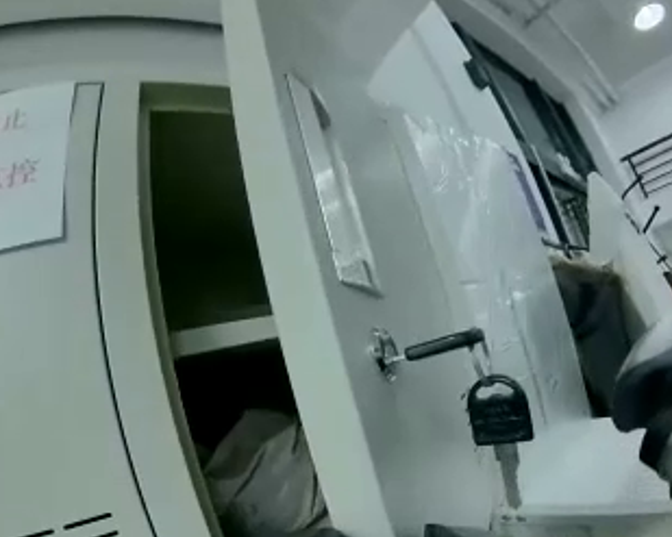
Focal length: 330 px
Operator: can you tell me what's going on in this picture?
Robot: it's a tilted close-up of a pale metal cabinet with its door open, keys hanging from the lock, a crumpled grayish item on a lower shelf, and a paper sign with red characters on the left.
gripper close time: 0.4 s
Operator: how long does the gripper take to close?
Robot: 0.4 s
Operator: How far off is the door at (x=312, y=296) from the spot at (x=401, y=81)? Answer in a sentence.
Robot: The spot at (x=401, y=81) and the door at (x=312, y=296) sit about 165.1 cm from each other.
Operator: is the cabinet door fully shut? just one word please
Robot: no
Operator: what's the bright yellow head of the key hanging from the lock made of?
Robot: the head of that hanging key is black, not yellow, and it looks like plastic.
